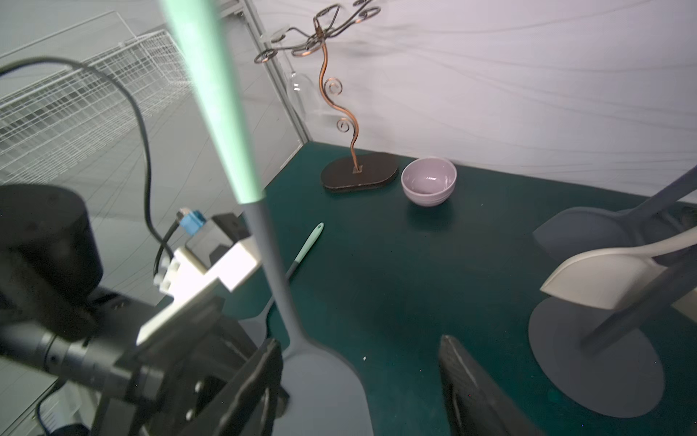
The gripper-frame vertical offset from the gripper line to the rack at 591,362 comes out to 22.9 centimetres down.
Seen from the wrist camera, the cream turner at 603,279 is offset from the fingertips by 25.8 centimetres right.
The range from the camera to the cream turner at 603,279 is 25.7 centimetres.
From the hand's current position, the rack at 591,362 is to the right.
